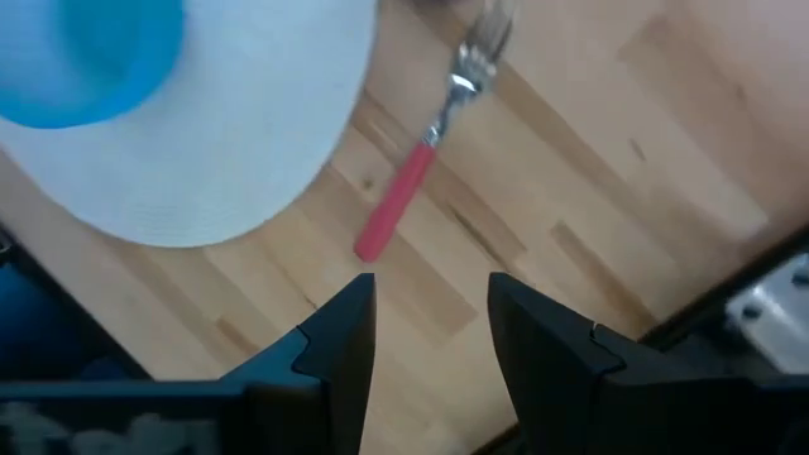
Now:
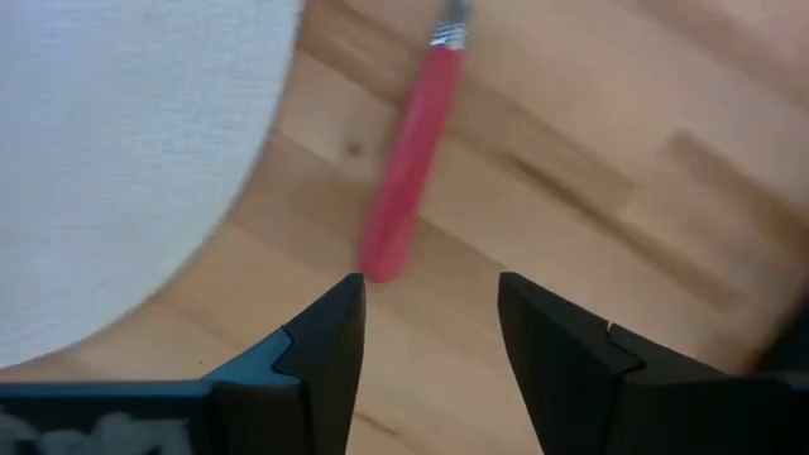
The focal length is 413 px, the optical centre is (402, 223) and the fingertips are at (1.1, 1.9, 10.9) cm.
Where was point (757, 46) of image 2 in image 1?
[621, 184]
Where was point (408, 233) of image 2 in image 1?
[388, 238]
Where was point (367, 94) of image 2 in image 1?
[382, 156]
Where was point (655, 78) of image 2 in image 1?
[551, 188]
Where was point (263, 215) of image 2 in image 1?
[312, 206]
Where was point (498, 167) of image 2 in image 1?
[445, 214]
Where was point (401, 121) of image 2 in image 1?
[397, 176]
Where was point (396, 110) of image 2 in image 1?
[394, 169]
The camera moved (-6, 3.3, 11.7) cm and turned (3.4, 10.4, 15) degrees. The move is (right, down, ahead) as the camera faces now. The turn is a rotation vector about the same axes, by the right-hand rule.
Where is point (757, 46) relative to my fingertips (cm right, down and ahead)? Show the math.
In image 1: (621, 184)
Lens distortion: small
Corrected for the turn = (621, 184) rotated by (-3.4, -10.4, -15) degrees = (519, 169)
Parallax in x = 519 - 757 = -238 px
Pixels from centre = 519 - 402 = 117 px
Depth = (focal length * move right - pixels from centre * move ahead) / parallax = (413 * (-6) - 117 * 11.7) / (-238) = (-2478 - 1368.9) / (-238) = -3846.9 / (-238) = 16.2 cm
Right of the camera: about 14.1 cm
Down from the camera: about -7.1 cm
Offset = (right, down, depth) - fingertips = (14.1, -7.1, 16.2) - (1.1, 1.9, 10.9) = (13.0, -9.0, 5.3) cm
Would closing now pinch that exact spot? no
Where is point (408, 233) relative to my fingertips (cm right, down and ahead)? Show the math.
In image 1: (388, 238)
Lens distortion: small
Corrected for the turn = (388, 238) rotated by (-3.4, -10.4, -15) degrees = (320, 276)
Parallax in x = 320 - 408 = -88 px
Pixels from centre = 320 - 402 = -82 px
Depth = (focal length * move right - pixels from centre * move ahead) / parallax = (413 * (-6) - (-82) * 11.7) / (-88) = (-2478 - (-959.4)) / (-88) = -1518.6 / (-88) = 17.3 cm
Right of the camera = (x - centre x) * depth / focal length = (408 - 402) * 17.3 / 413 = 0.3 cm
Down from the camera = (y - centre y) * depth / focal length = (233 - 223) * 17.3 / 413 = 0.4 cm
Offset = (right, down, depth) - fingertips = (0.3, 0.4, 17.3) - (1.1, 1.9, 10.9) = (-0.8, -1.5, 6.4) cm
Would closing now pinch that exact spot? no
